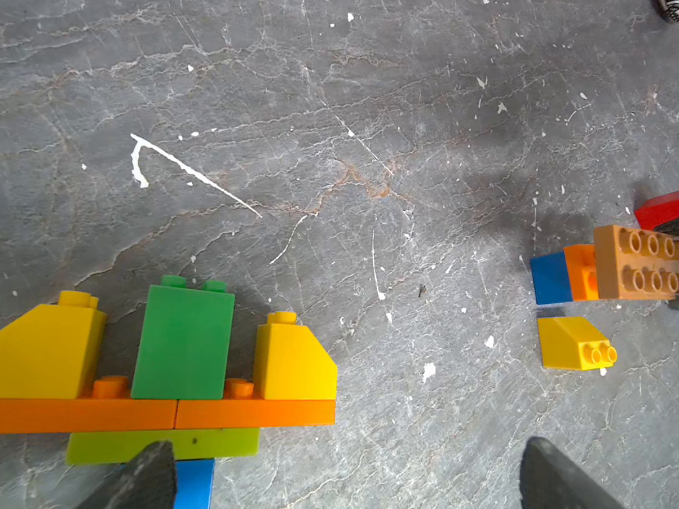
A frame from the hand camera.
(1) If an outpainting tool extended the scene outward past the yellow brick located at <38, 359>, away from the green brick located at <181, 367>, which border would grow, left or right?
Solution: left
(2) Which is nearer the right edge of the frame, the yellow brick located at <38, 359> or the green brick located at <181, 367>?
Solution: the green brick
